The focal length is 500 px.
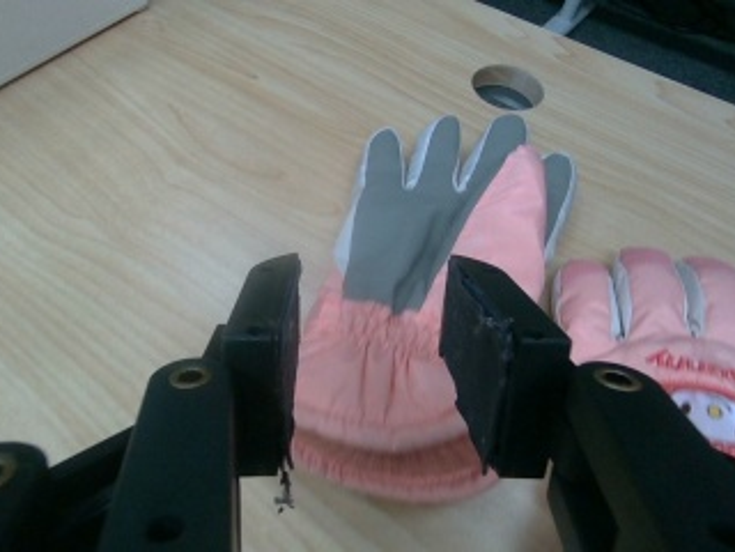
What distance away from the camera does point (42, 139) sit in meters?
0.29

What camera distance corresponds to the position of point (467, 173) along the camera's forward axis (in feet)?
0.88

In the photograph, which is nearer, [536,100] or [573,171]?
[573,171]

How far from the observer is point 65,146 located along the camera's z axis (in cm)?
28.5

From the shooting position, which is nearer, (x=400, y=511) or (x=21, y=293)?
(x=400, y=511)

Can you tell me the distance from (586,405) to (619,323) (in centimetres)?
17.1

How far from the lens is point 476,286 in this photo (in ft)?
0.31

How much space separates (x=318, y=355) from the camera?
0.19 m

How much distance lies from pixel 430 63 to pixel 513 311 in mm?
321

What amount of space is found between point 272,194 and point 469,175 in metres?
0.11

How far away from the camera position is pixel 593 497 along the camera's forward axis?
0.07m

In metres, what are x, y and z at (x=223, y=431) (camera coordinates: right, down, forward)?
(-0.018, 0.019, 0.060)

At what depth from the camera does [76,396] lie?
0.682 ft

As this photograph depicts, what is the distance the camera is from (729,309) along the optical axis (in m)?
0.22

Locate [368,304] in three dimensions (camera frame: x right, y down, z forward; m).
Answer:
(0.000, 0.012, 0.207)

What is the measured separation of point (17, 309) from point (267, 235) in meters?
0.13

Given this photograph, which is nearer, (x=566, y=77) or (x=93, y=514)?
(x=93, y=514)
